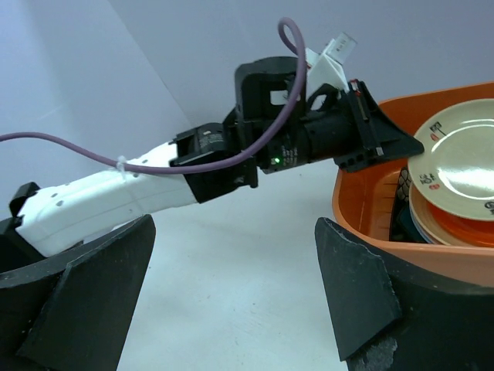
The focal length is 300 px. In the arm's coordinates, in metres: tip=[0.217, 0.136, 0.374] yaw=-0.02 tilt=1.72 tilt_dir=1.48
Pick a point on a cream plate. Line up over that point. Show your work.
Cream plate: at (451, 174)
Where the gripper would land: below the picture
Offset right in the picture ≈ 0.177 m
Offset up in the picture ≈ 0.176 m
Picture right, in the arm's axes = (cos(yaw), sin(yaw)) = (cos(-0.02), sin(-0.02)) = (1.000, -0.020)
Picture up, in the arm's axes = (-sin(yaw), cos(yaw)) = (0.020, 1.000)
Move = offset right * picture right + offset up * picture up = 0.177 * (1.000, -0.020) + 0.176 * (0.020, 1.000) = (0.181, 0.172) m
New position = tip + move = (0.217, 0.136) + (0.181, 0.172) = (0.398, 0.308) m
Length of the move = sqrt(0.181^2 + 0.172^2) = 0.250 m
Lined up to begin with (within 0.02 m)? 0.250 >= 0.02, so no
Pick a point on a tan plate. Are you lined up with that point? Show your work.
Tan plate: at (419, 209)
Where the gripper would land: below the picture
Offset right in the picture ≈ 0.141 m
Offset up in the picture ≈ 0.190 m
Picture right, in the arm's axes = (cos(yaw), sin(yaw)) = (cos(-0.02), sin(-0.02)) = (1.000, -0.020)
Picture up, in the arm's axes = (-sin(yaw), cos(yaw)) = (0.020, 1.000)
Move = offset right * picture right + offset up * picture up = 0.141 * (1.000, -0.020) + 0.190 * (0.020, 1.000) = (0.145, 0.187) m
New position = tip + move = (0.217, 0.136) + (0.145, 0.187) = (0.362, 0.323) m
Length of the move = sqrt(0.145^2 + 0.187^2) = 0.237 m
Lined up (within 0.02 m)? 0.237 >= 0.02, so no
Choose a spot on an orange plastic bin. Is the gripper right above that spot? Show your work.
Orange plastic bin: at (364, 193)
Where the gripper would land: below the picture
Offset right in the picture ≈ 0.085 m
Offset up in the picture ≈ 0.264 m
Picture right, in the arm's axes = (cos(yaw), sin(yaw)) = (cos(-0.02), sin(-0.02)) = (1.000, -0.020)
Picture up, in the arm's axes = (-sin(yaw), cos(yaw)) = (0.020, 1.000)
Move = offset right * picture right + offset up * picture up = 0.085 * (1.000, -0.020) + 0.264 * (0.020, 1.000) = (0.090, 0.262) m
New position = tip + move = (0.217, 0.136) + (0.090, 0.262) = (0.307, 0.398) m
Length of the move = sqrt(0.090^2 + 0.262^2) = 0.277 m
Lined up (within 0.02 m)? 0.277 >= 0.02, so no
